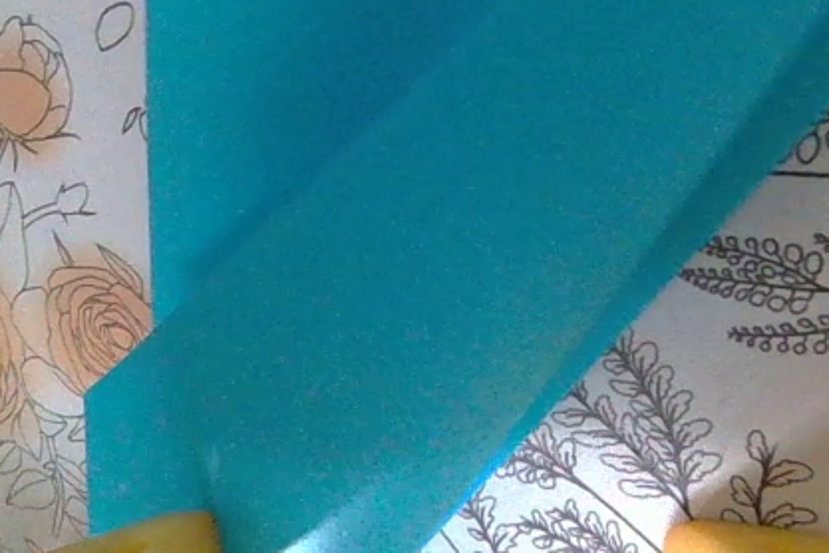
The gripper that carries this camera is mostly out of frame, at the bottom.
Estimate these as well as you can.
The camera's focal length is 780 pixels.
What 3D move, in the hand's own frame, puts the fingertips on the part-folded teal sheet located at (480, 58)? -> right by 0.2 centimetres, then up by 5.7 centimetres, then forward by 0.8 centimetres
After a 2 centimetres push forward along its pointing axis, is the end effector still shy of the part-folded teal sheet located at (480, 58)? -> no
